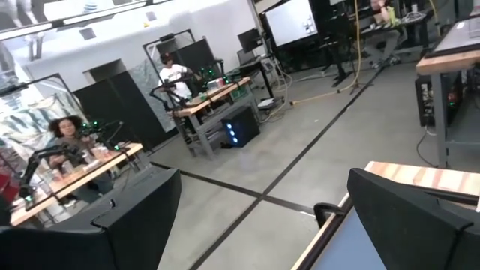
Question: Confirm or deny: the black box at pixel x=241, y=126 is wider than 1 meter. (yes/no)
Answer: No

